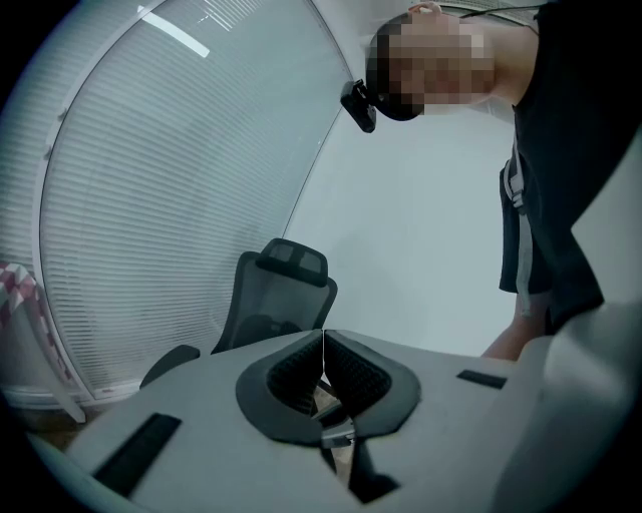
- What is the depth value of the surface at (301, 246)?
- Roughly 77.2 centimeters.
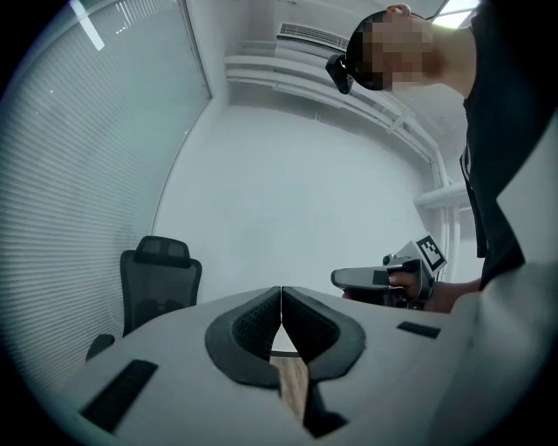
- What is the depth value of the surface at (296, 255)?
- Roughly 108.6 centimeters.
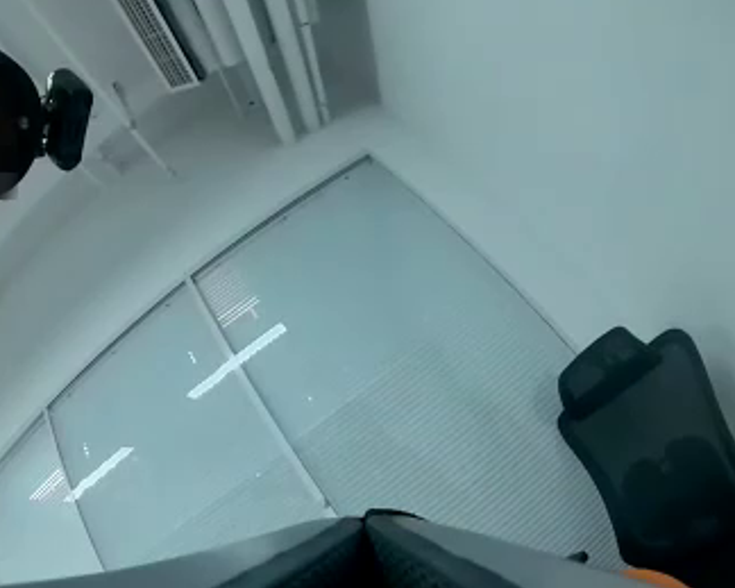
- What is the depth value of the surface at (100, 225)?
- Roughly 186.9 centimeters.
